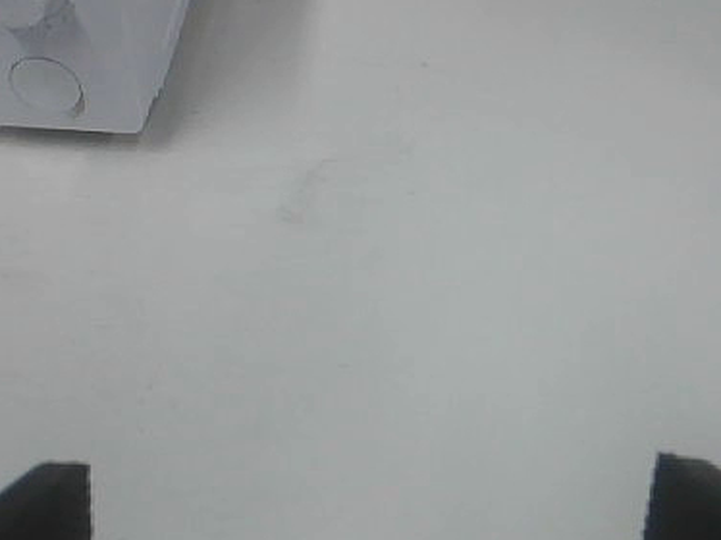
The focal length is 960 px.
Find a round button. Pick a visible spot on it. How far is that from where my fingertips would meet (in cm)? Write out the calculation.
Where the fingertips would meet: at (369, 528), depth ~ 12.0 cm
Round button: at (45, 83), depth ~ 49.8 cm
Ahead = object depth - fingertip depth = 49.8 - 12.0 = 37.8 cm
Right of the fingertips ~ -16.6 cm
Down from the fingertips ~ -13.1 cm
Straight-line distance = sqrt(ahead**2 + right**2 + down**2) = sqrt(37.8**2 + (-16.6)**2 + (-13.1)**2) = 43.3 cm
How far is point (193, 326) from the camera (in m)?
0.45
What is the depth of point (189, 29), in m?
0.61
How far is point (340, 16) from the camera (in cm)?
63.1
